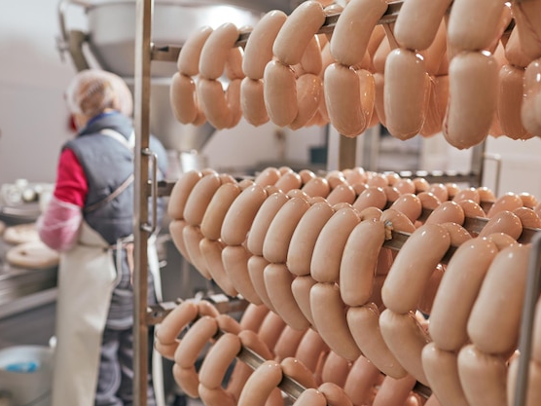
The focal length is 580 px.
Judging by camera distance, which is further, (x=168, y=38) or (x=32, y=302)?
(x=32, y=302)

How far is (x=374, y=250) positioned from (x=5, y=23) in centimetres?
267

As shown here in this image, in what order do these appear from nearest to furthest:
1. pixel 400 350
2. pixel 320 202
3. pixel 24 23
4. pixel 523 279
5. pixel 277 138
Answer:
1. pixel 523 279
2. pixel 400 350
3. pixel 320 202
4. pixel 24 23
5. pixel 277 138

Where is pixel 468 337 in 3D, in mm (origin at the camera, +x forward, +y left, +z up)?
(570, -196, -133)

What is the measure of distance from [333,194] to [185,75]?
33 centimetres

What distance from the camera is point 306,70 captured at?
0.83 meters

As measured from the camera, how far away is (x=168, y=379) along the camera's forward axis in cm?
226

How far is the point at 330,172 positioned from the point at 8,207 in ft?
5.74

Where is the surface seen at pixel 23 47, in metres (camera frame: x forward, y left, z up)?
(2.87, 1.23, 0.78)

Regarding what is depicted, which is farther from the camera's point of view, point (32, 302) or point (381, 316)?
point (32, 302)

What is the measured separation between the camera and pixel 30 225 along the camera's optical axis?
2243 millimetres

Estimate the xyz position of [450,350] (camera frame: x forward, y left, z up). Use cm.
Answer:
(58, -18, -15)

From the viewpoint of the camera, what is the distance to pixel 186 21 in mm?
2116

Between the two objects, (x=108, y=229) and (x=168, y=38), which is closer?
(x=108, y=229)

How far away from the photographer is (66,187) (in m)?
1.74

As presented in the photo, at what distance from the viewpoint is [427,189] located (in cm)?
113

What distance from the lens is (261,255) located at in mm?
839

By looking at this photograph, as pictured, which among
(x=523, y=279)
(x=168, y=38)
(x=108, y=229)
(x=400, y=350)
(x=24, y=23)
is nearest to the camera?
(x=523, y=279)

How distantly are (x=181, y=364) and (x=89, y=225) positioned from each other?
0.90 m

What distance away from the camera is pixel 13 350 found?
6.39 ft

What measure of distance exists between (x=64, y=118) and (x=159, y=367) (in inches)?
66.2

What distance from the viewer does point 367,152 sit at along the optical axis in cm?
242

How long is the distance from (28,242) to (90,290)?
1.06 ft
